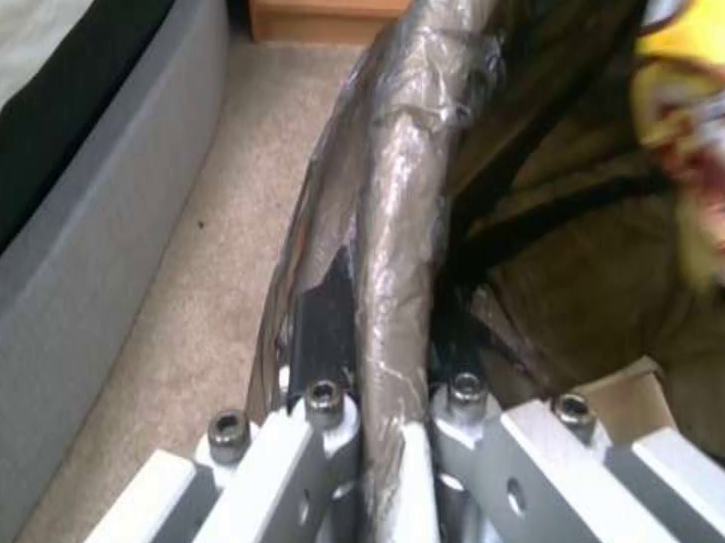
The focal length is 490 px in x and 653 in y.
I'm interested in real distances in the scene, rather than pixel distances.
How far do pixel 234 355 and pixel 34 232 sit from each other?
0.263 m

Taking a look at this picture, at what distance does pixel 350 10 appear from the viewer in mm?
1052

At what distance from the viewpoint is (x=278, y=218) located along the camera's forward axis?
0.791 m

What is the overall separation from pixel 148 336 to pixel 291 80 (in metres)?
0.524

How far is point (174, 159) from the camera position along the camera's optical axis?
2.431ft

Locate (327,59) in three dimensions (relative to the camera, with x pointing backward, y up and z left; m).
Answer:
(-1.050, 0.344, 0.077)

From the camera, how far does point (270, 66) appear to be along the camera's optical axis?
1.033m

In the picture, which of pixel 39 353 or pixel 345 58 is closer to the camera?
pixel 39 353

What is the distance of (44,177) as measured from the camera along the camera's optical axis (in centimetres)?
50.9

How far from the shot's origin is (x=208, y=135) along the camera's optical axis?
87.0cm

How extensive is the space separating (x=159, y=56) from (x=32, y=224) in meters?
0.294

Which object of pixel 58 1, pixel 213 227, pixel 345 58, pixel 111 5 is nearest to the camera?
pixel 58 1

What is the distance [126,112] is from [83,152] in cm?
8.1

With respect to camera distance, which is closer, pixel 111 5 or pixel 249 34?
pixel 111 5

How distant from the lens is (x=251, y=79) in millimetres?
1007

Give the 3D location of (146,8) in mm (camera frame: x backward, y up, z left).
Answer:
(-671, 283, 310)

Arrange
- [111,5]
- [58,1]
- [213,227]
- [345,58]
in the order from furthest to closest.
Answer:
[345,58]
[213,227]
[111,5]
[58,1]

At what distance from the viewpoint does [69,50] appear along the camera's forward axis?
514 millimetres

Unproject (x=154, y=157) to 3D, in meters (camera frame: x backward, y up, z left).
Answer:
(-0.681, 0.123, 0.300)

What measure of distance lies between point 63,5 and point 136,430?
0.371 metres

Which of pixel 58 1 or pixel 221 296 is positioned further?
pixel 221 296

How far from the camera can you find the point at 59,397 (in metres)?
0.533

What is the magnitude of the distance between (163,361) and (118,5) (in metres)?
0.353
